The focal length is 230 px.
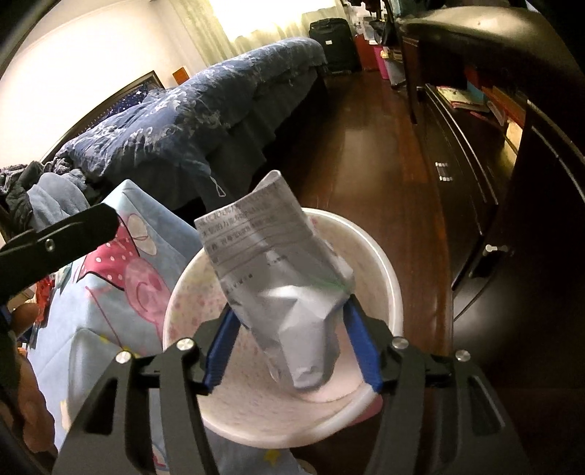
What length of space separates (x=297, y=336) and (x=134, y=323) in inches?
7.59

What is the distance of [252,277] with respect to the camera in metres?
0.101

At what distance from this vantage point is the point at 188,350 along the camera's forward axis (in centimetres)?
6.7

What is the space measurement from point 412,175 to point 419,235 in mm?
297

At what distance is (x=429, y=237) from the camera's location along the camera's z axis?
0.599m

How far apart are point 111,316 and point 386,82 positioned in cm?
234.6

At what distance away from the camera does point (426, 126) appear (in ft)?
2.101

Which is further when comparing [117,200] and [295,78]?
[295,78]

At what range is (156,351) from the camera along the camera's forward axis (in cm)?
18.9

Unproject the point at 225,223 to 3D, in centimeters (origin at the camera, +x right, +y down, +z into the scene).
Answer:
(-3.1, -0.9, 9.8)

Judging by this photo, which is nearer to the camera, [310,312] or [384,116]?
[310,312]

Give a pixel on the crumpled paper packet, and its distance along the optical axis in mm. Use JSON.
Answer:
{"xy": [282, 289], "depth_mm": 102}

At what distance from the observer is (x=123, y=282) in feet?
0.648

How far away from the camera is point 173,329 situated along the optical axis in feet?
0.622

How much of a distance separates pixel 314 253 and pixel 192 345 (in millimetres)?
67

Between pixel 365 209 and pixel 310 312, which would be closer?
pixel 310 312

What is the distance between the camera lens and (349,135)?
1.083 metres

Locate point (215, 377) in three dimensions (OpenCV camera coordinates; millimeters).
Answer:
(-27, 47, 65)

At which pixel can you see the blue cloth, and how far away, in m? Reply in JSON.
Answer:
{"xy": [110, 292], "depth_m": 0.167}
